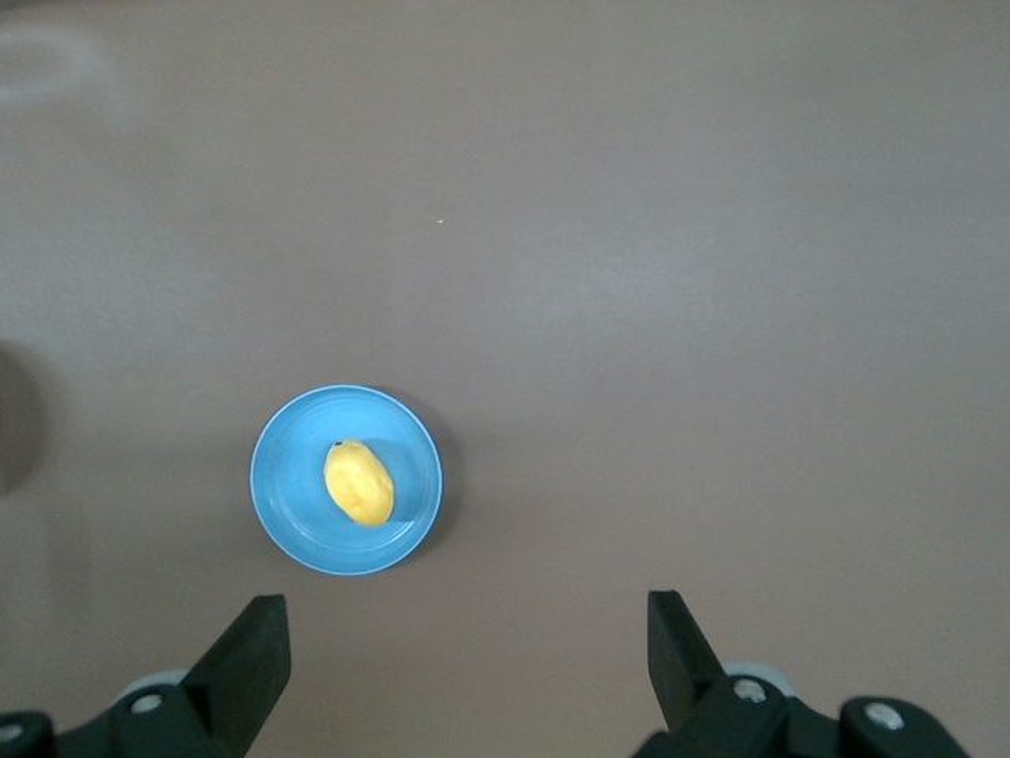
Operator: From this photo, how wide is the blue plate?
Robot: 7.7 inches.
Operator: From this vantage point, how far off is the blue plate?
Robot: 25.3 inches.
